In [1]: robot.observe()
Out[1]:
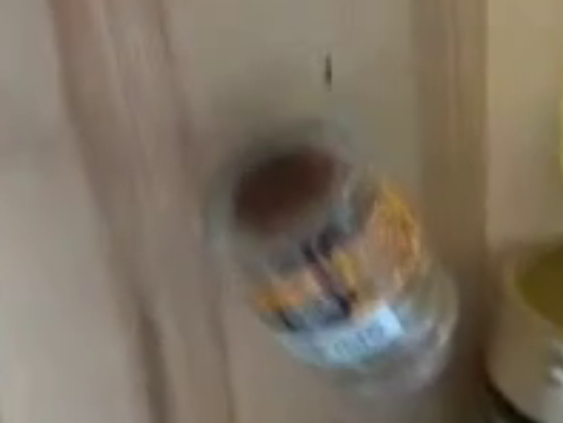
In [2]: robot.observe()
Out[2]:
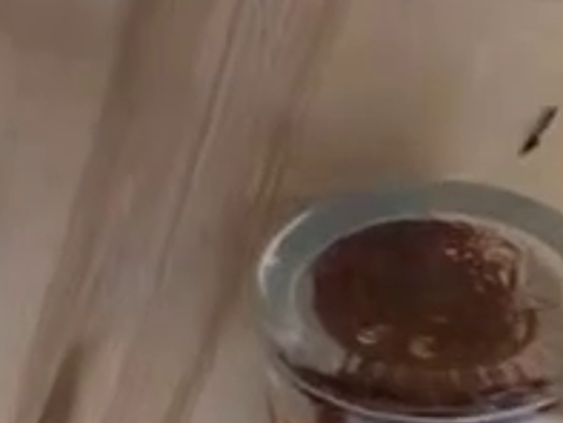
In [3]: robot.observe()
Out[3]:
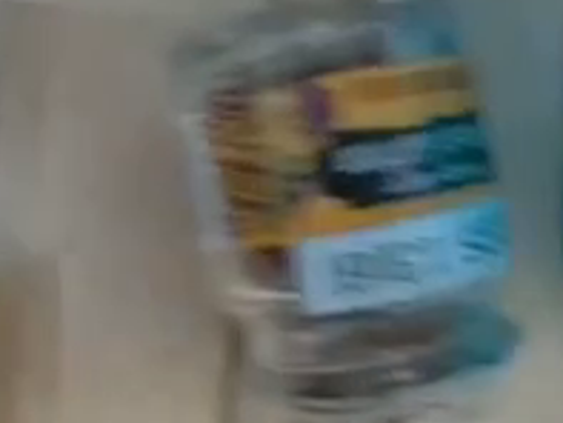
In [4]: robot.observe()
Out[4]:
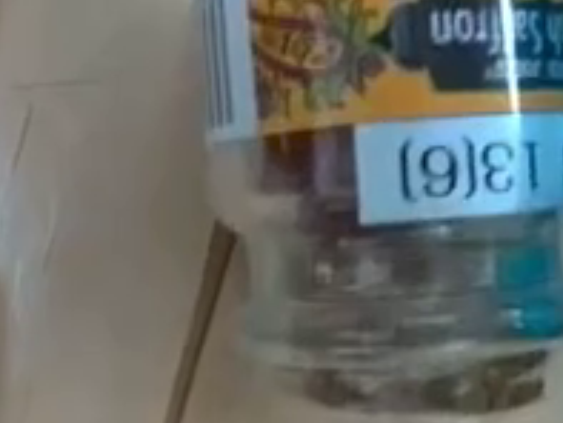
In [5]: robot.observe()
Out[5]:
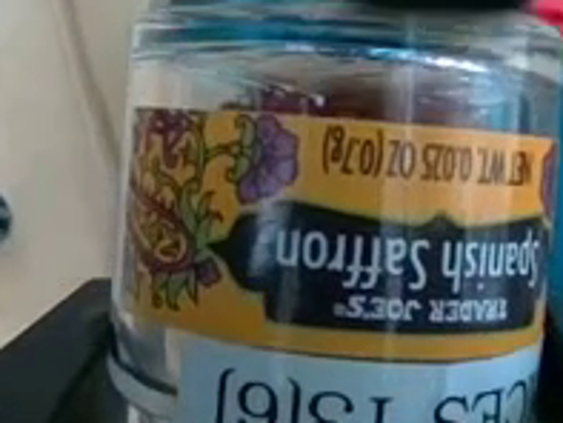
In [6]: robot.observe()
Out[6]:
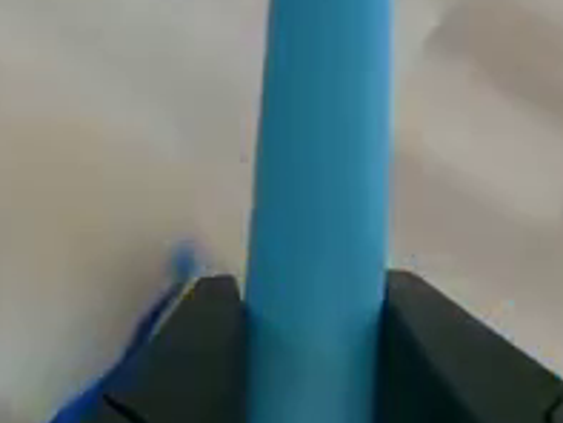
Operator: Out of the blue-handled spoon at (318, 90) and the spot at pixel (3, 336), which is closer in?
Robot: the blue-handled spoon at (318, 90)
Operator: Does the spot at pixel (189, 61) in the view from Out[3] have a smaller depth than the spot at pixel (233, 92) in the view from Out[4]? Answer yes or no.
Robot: no
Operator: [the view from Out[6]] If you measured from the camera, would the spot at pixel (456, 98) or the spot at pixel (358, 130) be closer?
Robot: the spot at pixel (358, 130)
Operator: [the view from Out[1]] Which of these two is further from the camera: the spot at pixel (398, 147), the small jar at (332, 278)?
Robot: the spot at pixel (398, 147)
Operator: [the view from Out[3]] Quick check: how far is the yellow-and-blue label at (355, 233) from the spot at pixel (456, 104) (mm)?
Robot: about 20 millimeters
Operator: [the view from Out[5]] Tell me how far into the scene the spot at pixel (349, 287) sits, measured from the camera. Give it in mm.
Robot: about 72 millimeters
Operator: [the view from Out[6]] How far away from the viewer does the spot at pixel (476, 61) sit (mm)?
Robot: about 293 millimeters
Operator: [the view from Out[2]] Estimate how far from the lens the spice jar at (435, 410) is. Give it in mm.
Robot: about 99 millimeters
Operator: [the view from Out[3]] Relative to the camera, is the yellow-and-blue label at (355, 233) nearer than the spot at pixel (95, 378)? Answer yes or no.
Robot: yes
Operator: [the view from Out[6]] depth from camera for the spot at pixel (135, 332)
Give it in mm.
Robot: about 291 millimeters
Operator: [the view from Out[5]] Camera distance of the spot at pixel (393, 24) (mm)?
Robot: about 71 millimeters
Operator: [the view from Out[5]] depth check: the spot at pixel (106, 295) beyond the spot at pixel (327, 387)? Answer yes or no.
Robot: yes
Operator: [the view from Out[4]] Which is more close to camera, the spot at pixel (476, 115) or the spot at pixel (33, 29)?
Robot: the spot at pixel (476, 115)
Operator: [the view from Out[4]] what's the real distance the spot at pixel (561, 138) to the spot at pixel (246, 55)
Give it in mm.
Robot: about 31 millimeters
